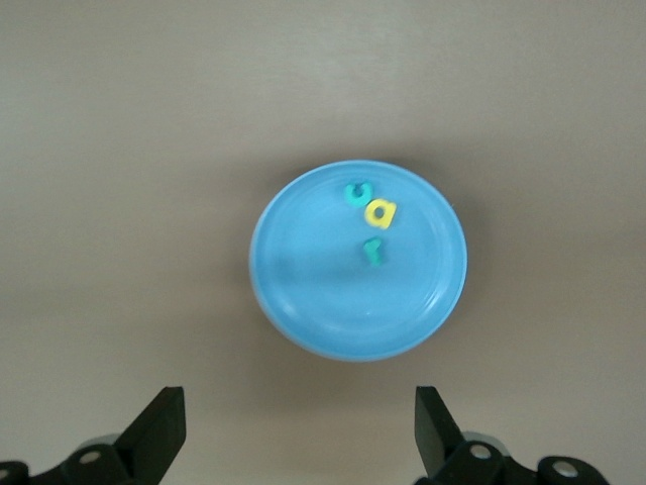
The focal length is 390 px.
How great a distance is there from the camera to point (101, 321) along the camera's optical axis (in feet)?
1.377

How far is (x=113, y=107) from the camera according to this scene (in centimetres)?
34.6

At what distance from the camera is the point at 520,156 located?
342mm

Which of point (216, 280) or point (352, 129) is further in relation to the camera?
point (216, 280)

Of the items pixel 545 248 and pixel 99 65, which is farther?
pixel 545 248

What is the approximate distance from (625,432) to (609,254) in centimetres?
21.9

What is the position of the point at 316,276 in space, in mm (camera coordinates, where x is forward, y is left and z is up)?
(385, 9, -29)

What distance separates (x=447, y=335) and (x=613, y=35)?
0.966ft

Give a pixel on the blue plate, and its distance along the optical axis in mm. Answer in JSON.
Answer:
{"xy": [312, 283], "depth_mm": 387}

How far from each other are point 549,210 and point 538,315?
0.356 ft

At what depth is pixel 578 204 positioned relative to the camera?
13.87 inches

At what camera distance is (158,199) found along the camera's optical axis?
372mm

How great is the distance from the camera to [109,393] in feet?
1.478

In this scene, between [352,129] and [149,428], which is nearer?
[149,428]

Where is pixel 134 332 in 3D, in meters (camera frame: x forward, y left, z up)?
(0.422, 0.208, -0.093)

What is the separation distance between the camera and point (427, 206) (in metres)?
0.348

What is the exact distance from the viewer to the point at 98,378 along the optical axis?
17.47 inches

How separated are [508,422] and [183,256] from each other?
15.62 inches
